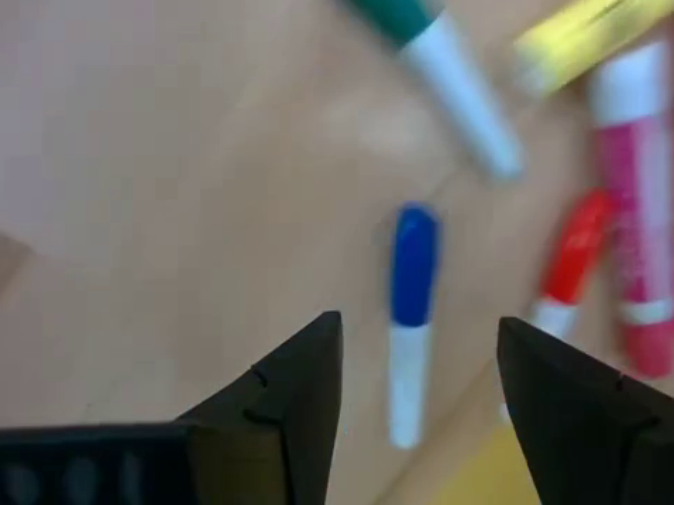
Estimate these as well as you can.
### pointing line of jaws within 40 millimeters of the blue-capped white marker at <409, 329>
Yes.

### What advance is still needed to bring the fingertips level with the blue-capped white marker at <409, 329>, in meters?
About 0.031 meters.

